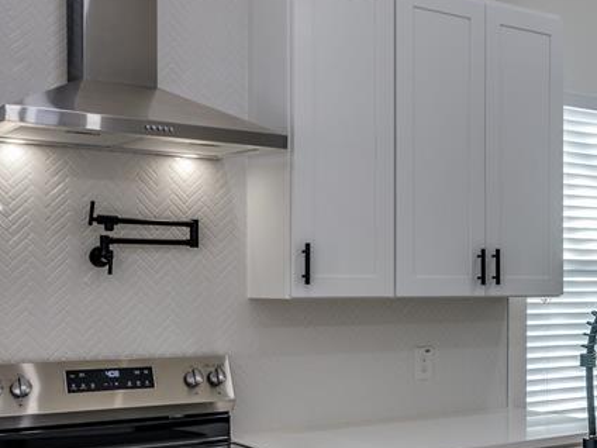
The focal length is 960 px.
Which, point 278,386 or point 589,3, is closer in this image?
point 278,386

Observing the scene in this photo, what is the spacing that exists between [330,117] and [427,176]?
1.36 ft

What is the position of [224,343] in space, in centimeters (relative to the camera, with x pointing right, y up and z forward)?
(-24, -39, 323)

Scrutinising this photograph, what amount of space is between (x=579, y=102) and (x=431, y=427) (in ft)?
5.38

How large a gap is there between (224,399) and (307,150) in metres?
0.84

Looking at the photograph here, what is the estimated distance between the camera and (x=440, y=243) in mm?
3296

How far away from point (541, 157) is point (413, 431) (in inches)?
45.3

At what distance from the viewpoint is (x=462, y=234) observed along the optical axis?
3.34 metres

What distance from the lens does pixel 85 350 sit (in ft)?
9.87

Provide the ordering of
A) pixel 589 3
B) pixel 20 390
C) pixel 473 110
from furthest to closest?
pixel 589 3 > pixel 473 110 > pixel 20 390

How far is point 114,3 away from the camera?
2997 mm

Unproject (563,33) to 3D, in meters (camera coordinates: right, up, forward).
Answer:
(1.11, 0.80, 3.95)

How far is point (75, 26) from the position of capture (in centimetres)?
300

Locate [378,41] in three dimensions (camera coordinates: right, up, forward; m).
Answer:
(0.27, 0.60, 3.22)

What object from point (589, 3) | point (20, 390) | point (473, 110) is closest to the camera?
point (20, 390)

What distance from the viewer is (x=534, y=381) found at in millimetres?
3901

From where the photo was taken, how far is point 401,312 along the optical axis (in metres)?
3.58

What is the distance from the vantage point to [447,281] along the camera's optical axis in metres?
3.30

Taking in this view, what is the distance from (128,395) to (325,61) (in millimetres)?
1203

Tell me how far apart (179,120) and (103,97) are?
0.71 feet

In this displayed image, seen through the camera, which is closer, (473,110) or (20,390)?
(20,390)

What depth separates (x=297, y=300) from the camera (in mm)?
3374
